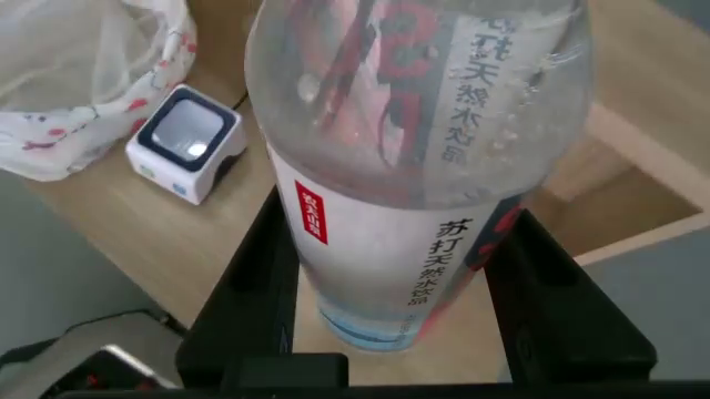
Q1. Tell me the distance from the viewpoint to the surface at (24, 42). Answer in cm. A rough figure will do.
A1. 47 centimetres.

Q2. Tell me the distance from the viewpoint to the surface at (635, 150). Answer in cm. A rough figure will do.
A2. 26 centimetres.

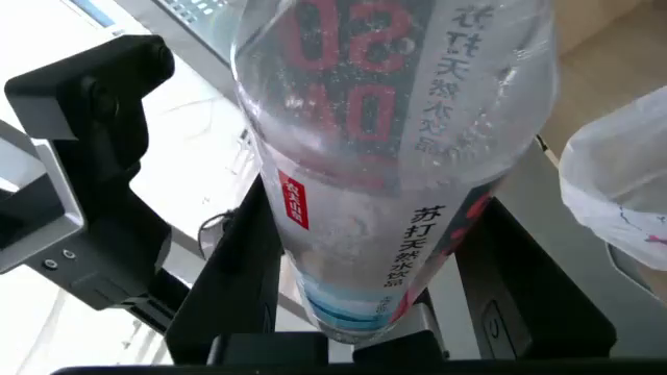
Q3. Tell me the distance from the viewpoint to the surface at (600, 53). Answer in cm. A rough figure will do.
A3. 81 centimetres.

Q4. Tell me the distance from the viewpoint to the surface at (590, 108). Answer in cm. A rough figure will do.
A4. 73 centimetres.

